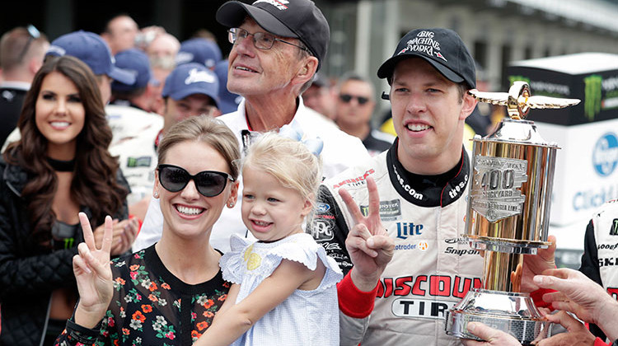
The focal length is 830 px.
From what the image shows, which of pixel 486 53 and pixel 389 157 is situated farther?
pixel 486 53

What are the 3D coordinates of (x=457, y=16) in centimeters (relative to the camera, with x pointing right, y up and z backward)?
(531, 557, -2956)

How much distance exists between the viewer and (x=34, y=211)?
405 cm

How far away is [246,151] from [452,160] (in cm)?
77

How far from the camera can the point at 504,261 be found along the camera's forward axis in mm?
2607

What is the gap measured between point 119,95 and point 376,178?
154 inches

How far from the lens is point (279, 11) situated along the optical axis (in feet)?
11.8

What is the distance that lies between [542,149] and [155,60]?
6754 mm

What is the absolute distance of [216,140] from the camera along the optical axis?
2.92 metres

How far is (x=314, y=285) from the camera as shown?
2.79 meters

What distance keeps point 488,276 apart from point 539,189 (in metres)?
0.33

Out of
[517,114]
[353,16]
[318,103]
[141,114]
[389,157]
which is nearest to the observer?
[517,114]

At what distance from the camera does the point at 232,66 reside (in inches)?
144

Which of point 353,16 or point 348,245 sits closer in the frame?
point 348,245

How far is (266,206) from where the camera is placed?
276cm

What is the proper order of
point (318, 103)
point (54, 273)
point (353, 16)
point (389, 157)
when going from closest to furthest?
point (389, 157), point (54, 273), point (318, 103), point (353, 16)

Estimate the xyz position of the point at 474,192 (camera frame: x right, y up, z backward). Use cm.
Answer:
(51, -6, -256)

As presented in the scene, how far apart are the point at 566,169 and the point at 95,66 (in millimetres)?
3045

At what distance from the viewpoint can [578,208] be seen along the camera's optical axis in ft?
14.9

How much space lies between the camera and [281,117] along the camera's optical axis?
3.78 metres

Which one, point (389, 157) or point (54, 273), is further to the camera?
point (54, 273)

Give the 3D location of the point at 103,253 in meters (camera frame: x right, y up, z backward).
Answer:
(-0.66, -0.26, -2.65)

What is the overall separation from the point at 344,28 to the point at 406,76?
1964 cm
